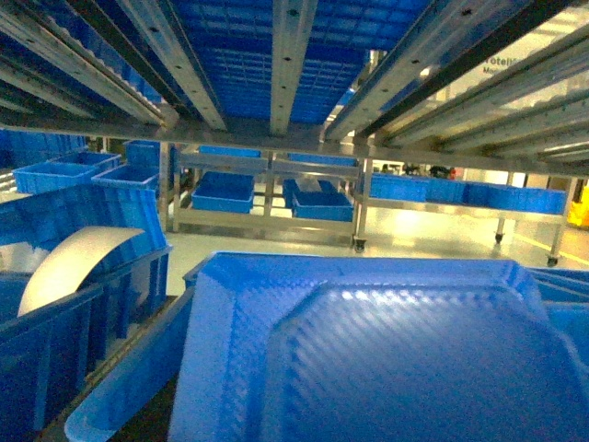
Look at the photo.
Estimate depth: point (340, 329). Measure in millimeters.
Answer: About 81 mm from the camera.
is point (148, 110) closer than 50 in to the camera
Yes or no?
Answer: Yes.
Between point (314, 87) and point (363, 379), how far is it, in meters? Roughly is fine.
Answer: Roughly 0.64 m.
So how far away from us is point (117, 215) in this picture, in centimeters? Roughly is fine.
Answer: Roughly 73 cm from the viewpoint.
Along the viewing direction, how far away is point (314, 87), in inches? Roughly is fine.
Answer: It's 26 in away.
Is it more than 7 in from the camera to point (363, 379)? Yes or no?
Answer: No.
